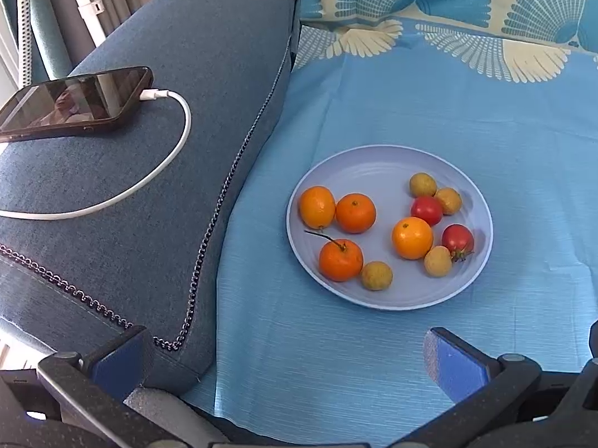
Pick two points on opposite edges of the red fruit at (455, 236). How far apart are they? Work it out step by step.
Real size ~ 3.2 cm
Opposite edges: (448, 226), (468, 255)
Size in the image = sqrt((468 - 448)**2 + (255 - 226)**2) = 35 px
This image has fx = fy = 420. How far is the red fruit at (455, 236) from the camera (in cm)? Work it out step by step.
Depth = focal length * real size / size in the image = 420 * 3.2 / 35 = 38.4 cm
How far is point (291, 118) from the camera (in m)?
0.515
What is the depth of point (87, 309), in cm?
24.0
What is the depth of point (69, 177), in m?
0.271
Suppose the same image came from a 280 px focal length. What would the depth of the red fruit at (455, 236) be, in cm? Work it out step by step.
Depth = focal length * real size / size in the image = 280 * 3.2 / 35 = 25.6 cm
